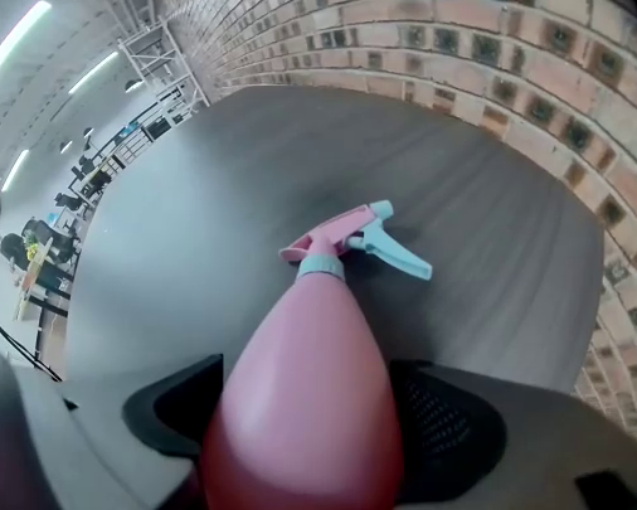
Work out how far the pink spray bottle at (296, 364) is from the camera's viewpoint. Roughly is fine. Answer: 7 cm
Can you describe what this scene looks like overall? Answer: A gripper is holding a pink spray bottle over a dark grey surface, seen through a wide, curved lens. A brick wall runs along the right and top, and to the left is a bright room with desks, chairs and ceiling lights.
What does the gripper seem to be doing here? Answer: It seems to be picking up or placing a spray bottle.
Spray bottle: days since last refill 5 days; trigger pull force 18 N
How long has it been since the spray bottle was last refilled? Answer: 5 days
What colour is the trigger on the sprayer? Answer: Light blue
